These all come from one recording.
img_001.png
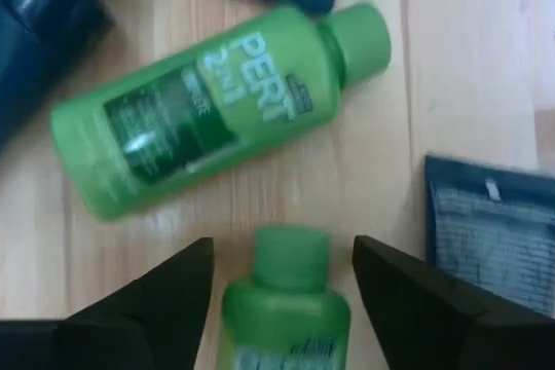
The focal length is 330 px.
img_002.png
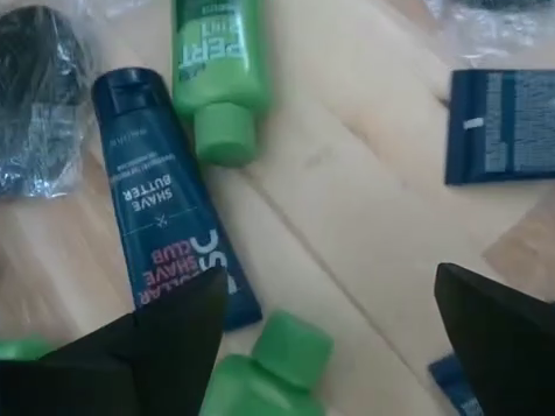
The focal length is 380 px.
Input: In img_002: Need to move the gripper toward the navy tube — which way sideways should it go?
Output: left
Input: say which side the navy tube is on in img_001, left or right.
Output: right
